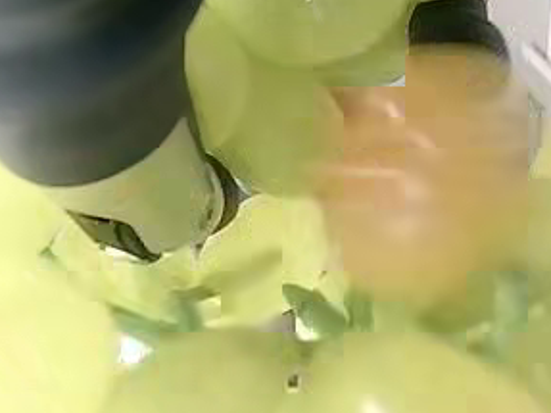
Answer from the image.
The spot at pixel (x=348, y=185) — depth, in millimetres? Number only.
85
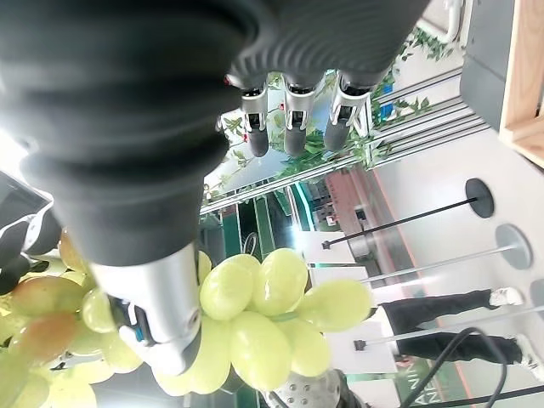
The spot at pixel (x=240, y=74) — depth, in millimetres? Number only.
74
